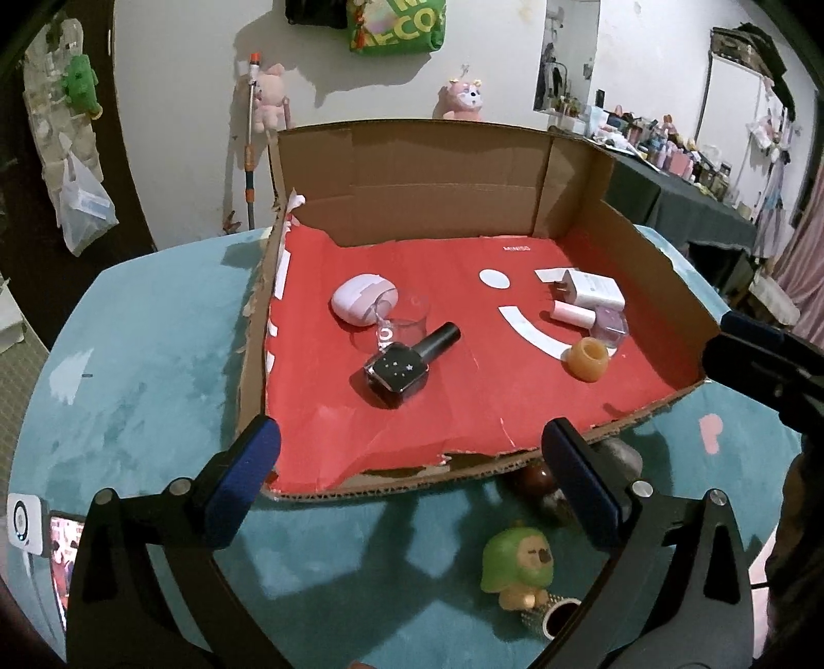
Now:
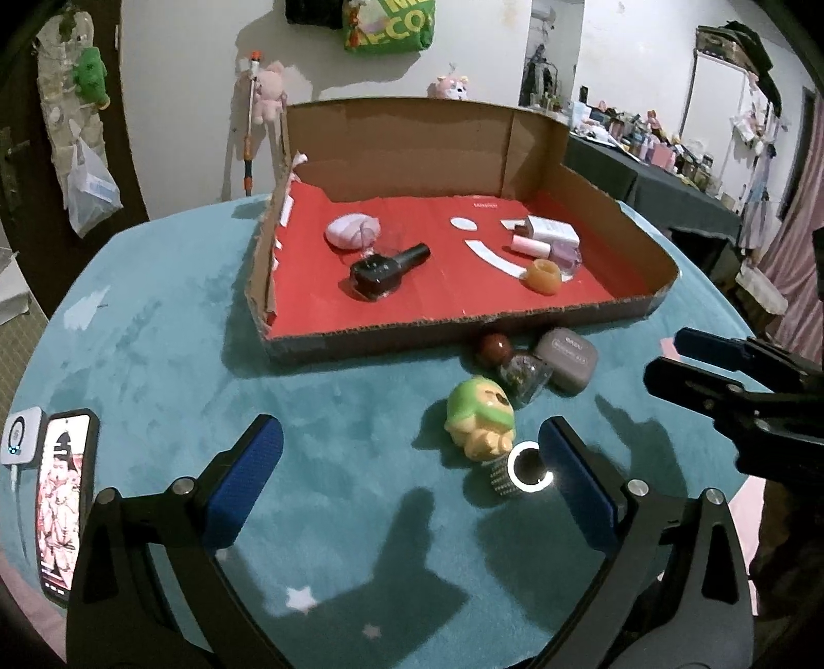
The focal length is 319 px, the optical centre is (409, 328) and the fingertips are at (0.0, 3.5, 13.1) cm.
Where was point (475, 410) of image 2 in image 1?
[515, 575]
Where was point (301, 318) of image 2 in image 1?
[304, 451]
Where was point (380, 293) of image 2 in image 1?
[402, 400]
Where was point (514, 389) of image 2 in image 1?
[556, 518]
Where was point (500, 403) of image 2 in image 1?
[542, 562]
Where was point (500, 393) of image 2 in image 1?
[543, 547]
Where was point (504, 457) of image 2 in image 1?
[540, 614]
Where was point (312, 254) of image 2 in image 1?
[316, 335]
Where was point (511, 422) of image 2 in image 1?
[551, 579]
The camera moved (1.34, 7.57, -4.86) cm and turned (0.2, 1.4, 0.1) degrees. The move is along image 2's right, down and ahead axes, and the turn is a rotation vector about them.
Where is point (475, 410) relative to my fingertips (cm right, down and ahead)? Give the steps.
In image 1: (515, 575)
Lens distortion: too large to triangulate
Estimated depth: about 16.0 cm
Right of the camera: about 3.5 cm
Down from the camera: about 4.2 cm
Offset = (right, down, depth) - fingertips = (3.5, 4.2, 16.0) - (0.0, 3.5, 13.1) = (3.5, 0.7, 2.9) cm
Between the fingers? no
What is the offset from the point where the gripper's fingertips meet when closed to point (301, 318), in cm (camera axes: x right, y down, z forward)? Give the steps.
In image 1: (304, 451)
Lens distortion: small
Corrected for the turn = (304, 451) rotated by (-0.2, -1.4, -0.1) degrees = (295, 454)
Shift in y = 454 - 318 = 136 px
Pixels from centre = 454 - 328 = 126 px
Depth = (focal length * move down - pixels from centre * move ahead) / shift = (319 * 7.57 - 126 * (-4.86)) / 136 = (2414.83 - (-612.36)) / 136 = 3027.19 / 136 = 22.3 cm
Right of the camera: about -7.8 cm
Down from the camera: about -0.8 cm
Offset = (right, down, depth) - fingertips = (-7.8, -0.8, 22.3) - (0.0, 3.5, 13.1) = (-7.8, -4.3, 9.2) cm
Between the fingers? no
